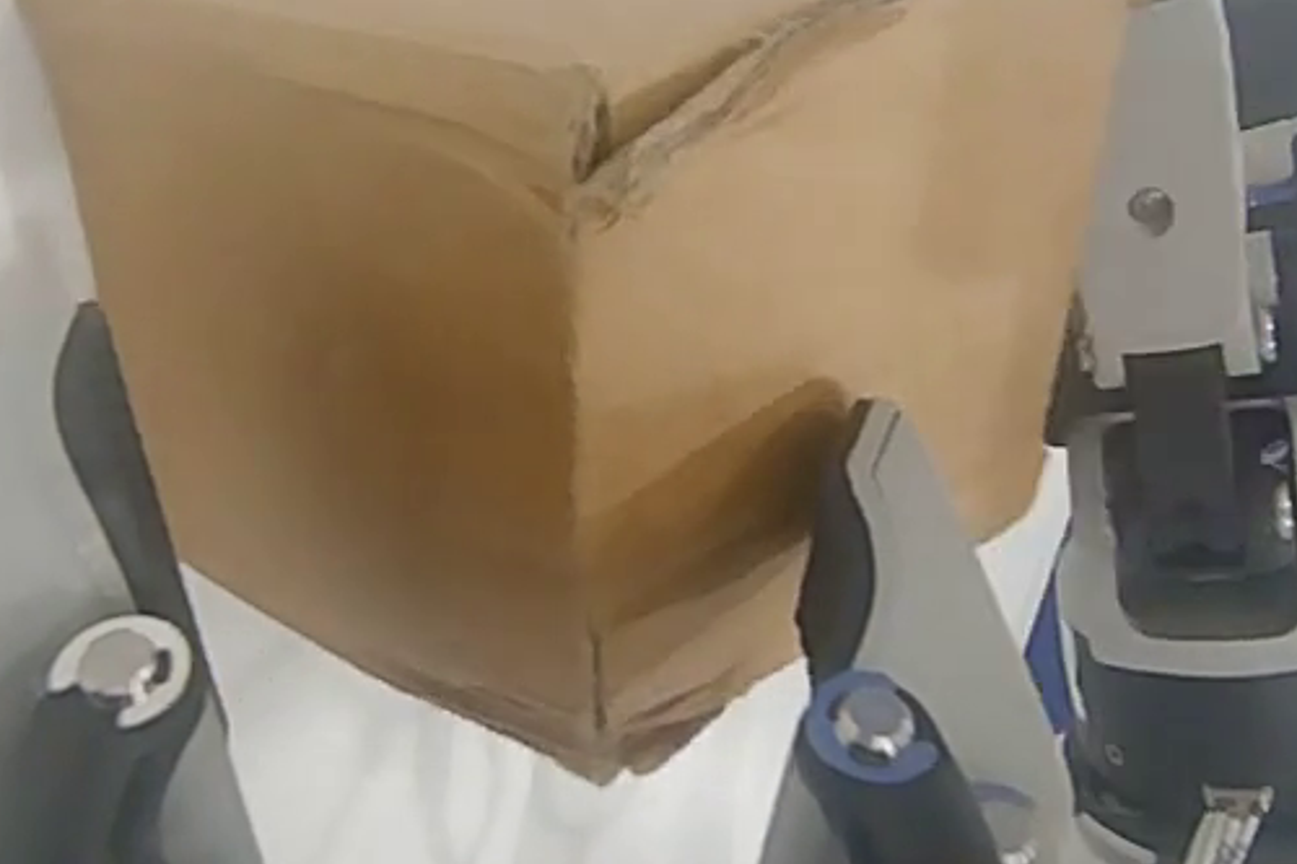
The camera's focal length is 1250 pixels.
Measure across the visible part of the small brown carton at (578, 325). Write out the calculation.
Physical size: about 12.0 cm
Edges: (100, 298), (1058, 354)
Size in pixels = sqrt((1058 - 100)^2 + (354 - 298)^2) = 960 px
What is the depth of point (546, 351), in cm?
10.3
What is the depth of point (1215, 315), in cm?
15.4
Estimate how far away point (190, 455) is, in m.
0.146
